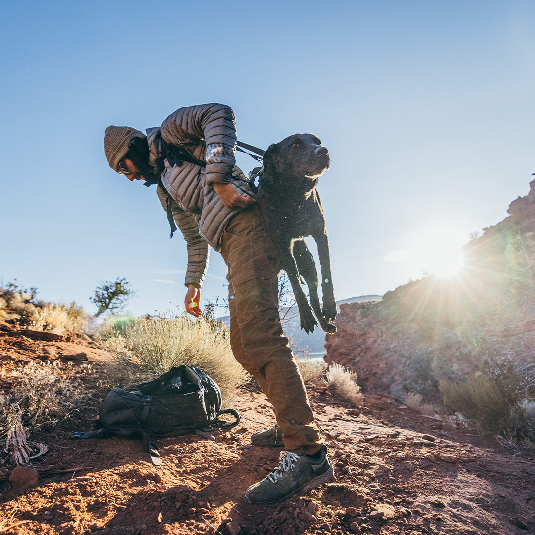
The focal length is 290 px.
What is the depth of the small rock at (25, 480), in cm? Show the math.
Edges: (8, 479), (38, 478)
Actual size ≈ 13.2 cm
Size in the image = √((38 − 8)² + (479 − 478)²) = 30 px
Depth = focal length × actual size ÷ size in the image = 290 × 13.2 ÷ 30 = 127.6 cm
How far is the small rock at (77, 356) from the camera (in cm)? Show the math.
Edges: (69, 356), (87, 356)
Actual size ≈ 21.9 cm
Size in the image = 87 − 69 = 18 px
Depth = focal length × actual size ÷ size in the image = 290 × 21.9 ÷ 18 = 352.8 cm
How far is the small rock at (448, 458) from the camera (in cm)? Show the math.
Edges: (434, 455), (458, 460)
Actual size ≈ 16.1 cm
Size in the image = √((458 − 434)² + (460 − 455)²) = 25 px
Depth = focal length × actual size ÷ size in the image = 290 × 16.1 ÷ 25 = 186.8 cm
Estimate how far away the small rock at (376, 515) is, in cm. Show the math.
Edges: (368, 514), (384, 514)
Actual size ≈ 6.8 cm
Size in the image = 384 − 368 = 16 px
Depth = focal length × actual size ÷ size in the image = 290 × 6.8 ÷ 16 = 123.2 cm
